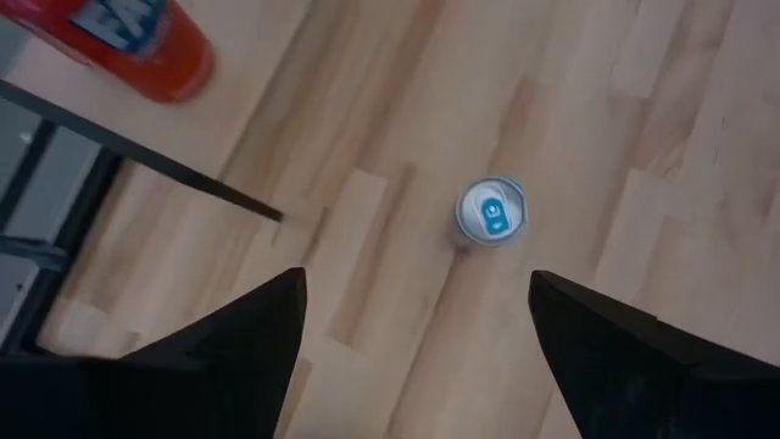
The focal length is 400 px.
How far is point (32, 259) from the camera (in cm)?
41.4
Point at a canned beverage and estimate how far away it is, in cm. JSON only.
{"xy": [491, 207], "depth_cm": 27.8}
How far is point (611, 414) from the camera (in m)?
0.07
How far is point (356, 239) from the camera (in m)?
0.42
